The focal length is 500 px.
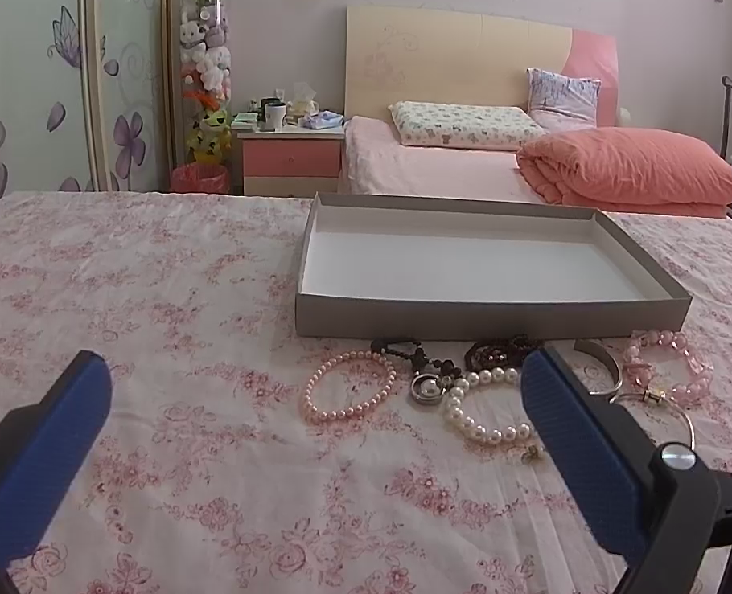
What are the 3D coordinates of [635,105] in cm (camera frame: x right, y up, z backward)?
(162.5, 104.7, -244.2)

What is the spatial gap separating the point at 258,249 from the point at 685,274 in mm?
456

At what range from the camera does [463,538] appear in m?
0.217

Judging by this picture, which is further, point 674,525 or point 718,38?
point 718,38

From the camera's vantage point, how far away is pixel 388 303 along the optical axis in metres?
0.336

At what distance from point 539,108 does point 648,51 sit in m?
0.940

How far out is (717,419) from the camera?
278 millimetres

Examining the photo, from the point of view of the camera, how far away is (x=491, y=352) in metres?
0.335

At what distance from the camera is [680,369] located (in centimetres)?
33.0

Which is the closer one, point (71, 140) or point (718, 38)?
point (71, 140)

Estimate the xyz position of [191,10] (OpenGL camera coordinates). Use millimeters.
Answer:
(-777, 1277, -1854)

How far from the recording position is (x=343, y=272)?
43.5 cm

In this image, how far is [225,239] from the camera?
47.9 cm

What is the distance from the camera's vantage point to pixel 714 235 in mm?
570

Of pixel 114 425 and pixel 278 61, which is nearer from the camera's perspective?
pixel 114 425

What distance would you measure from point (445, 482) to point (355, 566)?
2.72 inches

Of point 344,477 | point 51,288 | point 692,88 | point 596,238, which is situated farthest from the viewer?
point 692,88

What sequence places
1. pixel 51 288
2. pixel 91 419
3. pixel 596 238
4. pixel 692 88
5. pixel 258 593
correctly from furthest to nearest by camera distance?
pixel 692 88 > pixel 596 238 > pixel 51 288 > pixel 258 593 > pixel 91 419

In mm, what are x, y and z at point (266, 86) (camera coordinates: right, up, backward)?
(-482, 1029, -2234)

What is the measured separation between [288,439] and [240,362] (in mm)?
77

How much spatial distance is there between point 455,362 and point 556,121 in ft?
7.120

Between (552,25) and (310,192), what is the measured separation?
1527mm

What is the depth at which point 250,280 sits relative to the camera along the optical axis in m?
0.416
